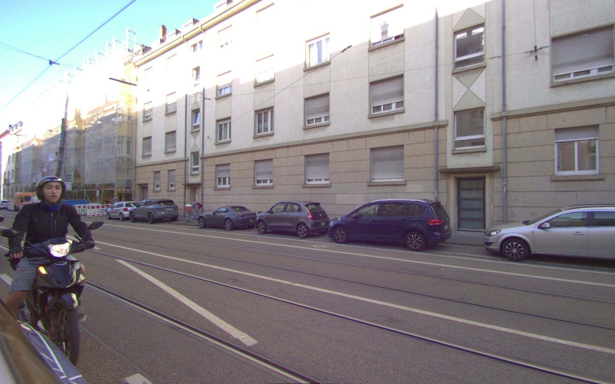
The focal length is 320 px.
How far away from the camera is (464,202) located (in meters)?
13.5

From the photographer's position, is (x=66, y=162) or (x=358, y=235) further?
(x=66, y=162)

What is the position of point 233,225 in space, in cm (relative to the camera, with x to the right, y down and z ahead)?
(-349, 169, 1622)

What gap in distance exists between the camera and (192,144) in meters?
25.4

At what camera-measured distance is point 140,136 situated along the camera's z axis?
101 feet

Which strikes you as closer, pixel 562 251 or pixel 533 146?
pixel 562 251

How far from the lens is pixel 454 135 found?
1334 cm

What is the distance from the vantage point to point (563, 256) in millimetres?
8354

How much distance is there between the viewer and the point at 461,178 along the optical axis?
13518 mm

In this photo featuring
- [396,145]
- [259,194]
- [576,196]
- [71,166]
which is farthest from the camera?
[71,166]

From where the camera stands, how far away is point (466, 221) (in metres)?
13.4

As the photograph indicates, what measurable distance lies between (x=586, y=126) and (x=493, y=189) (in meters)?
3.42

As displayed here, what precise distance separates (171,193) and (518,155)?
2446 cm

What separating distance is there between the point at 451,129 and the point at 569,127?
12.5 feet

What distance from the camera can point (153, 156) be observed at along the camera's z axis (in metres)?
29.1

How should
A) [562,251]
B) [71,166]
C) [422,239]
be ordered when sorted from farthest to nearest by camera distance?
[71,166], [422,239], [562,251]

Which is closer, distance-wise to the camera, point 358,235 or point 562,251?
point 562,251

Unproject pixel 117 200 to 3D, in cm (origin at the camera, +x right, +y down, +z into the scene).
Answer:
(-1710, 84, 2943)

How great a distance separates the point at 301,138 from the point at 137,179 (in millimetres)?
20330

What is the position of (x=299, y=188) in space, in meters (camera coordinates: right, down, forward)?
(-0.19, -0.13, 18.40)

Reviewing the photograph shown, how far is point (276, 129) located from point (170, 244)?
10788 mm

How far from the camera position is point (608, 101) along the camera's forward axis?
10.4 meters

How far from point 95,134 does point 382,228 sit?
3316 centimetres
